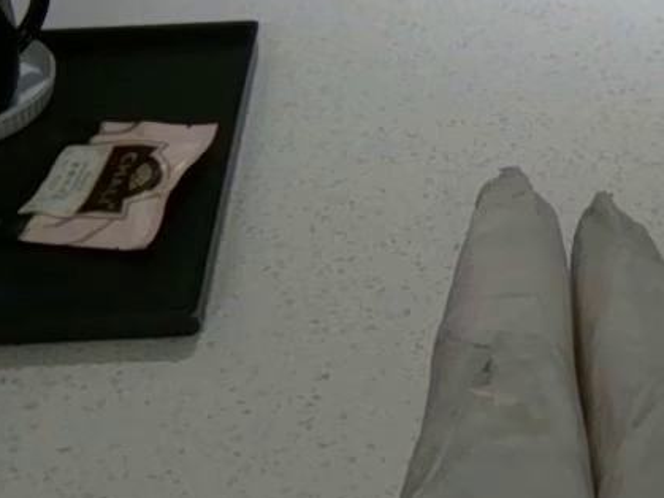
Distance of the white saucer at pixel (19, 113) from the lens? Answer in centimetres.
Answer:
Somewhere near 52.4 cm.
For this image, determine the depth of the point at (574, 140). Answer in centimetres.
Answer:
It's roughly 49.0 cm from the lens.
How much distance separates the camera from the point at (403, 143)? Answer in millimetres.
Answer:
497 mm.
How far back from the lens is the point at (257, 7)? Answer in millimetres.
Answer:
The camera is 599 mm from the point at (257, 7).
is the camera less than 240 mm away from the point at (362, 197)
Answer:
no
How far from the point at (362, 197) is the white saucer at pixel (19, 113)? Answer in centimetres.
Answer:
Somewhere around 17.7 cm.
